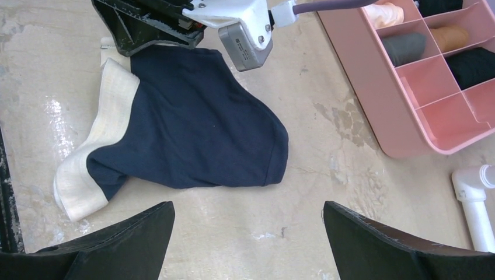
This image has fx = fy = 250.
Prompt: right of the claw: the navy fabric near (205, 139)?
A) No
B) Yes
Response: A) No

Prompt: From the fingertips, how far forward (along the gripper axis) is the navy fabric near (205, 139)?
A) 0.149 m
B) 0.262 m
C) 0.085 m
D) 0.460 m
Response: A) 0.149 m

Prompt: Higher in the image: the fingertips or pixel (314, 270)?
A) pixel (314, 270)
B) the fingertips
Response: B) the fingertips

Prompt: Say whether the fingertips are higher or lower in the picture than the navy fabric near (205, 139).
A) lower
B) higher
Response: A) lower

